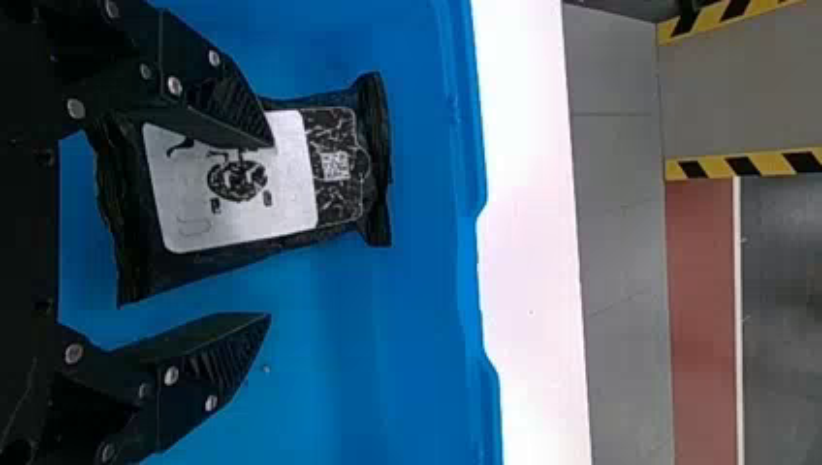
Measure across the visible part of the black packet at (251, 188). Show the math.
Physical span ≈ 13.1 cm
Edge pixels: (101, 212), (390, 166)
Span in the image = √((390 - 101)² + (212 - 166)²) = 293 px
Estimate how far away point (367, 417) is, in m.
0.260
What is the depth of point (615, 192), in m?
1.772
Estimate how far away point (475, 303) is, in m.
0.217
